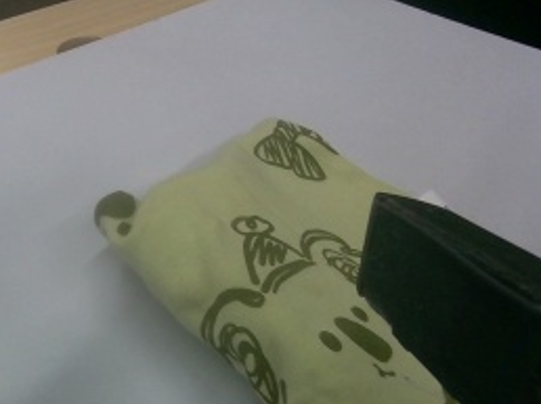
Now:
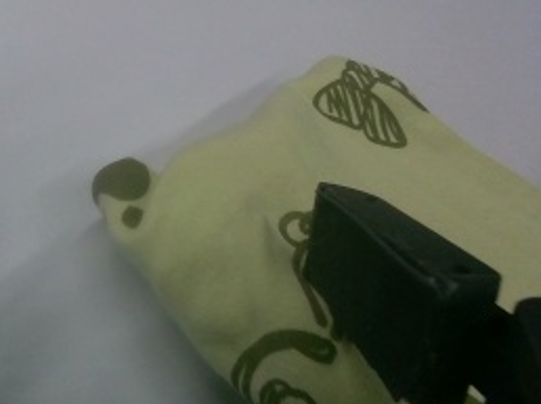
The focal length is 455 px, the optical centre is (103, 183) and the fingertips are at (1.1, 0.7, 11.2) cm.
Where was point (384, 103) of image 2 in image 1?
[306, 150]
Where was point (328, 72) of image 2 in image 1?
[264, 129]
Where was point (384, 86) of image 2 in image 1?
[305, 138]
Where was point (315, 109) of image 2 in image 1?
[256, 156]
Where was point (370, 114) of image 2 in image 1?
[296, 158]
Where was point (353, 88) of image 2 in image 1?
[282, 140]
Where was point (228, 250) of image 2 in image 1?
[191, 243]
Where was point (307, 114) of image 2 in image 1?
[250, 159]
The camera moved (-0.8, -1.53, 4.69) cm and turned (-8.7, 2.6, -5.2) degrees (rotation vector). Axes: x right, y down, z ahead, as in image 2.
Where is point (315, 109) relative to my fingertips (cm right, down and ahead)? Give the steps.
Same point in image 1: (256, 156)
Lens distortion: small
With the camera's turn undone = (256, 156) rotated by (8.7, -2.6, 5.2) degrees = (241, 100)
Disparity in x = 241 - 315 = -74 px
Pixels from centre = 241 - 103 = 138 px
Depth = (focal length · move right - pixels from centre · move ahead) / disparity = (455 · (-0.8) - 138 · 4.69) / (-74) = (-364 - 647.22) / (-74) = -1011.22 / (-74) = 13.7 cm
Right of the camera = (x - centre x) · depth / focal length = (315 - 103) · 13.7 / 455 = 6.4 cm
Down from the camera = (y - centre y) · depth / focal length = (109 - 183) · 13.7 / 455 = -2.2 cm
Offset = (right, down, depth) - fingertips = (6.4, -2.2, 13.7) - (1.1, 0.7, 11.2) = (5.3, -2.9, 2.5) cm
If I closed now, would that point be between the fingertips? no
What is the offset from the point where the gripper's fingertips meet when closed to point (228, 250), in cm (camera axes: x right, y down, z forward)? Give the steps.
Same point in image 1: (191, 243)
Lens distortion: small
With the camera's turn undone = (191, 243) rotated by (8.7, -2.6, 5.2) degrees = (166, 180)
Disparity in y = 180 - 250 = -70 px
Pixels from centre = 180 - 183 = -3 px
Depth = (focal length · move down - pixels from centre · move ahead) / disparity = (455 · (-1.53) - (-3) · 4.69) / (-70) = (-696.15 - (-14.07)) / (-70) = -682.08 / (-70) = 9.7 cm
Right of the camera = (x - centre x) · depth / focal length = (228 - 103) · 9.7 / 455 = 2.7 cm
Down from the camera = (y - centre y) · depth / focal length = (250 - 183) · 9.7 / 455 = 1.4 cm
Offset = (right, down, depth) - fingertips = (2.7, 1.4, 9.7) - (1.1, 0.7, 11.2) = (1.6, 0.7, -1.5) cm
If I closed now, would that point be between the fingertips? yes
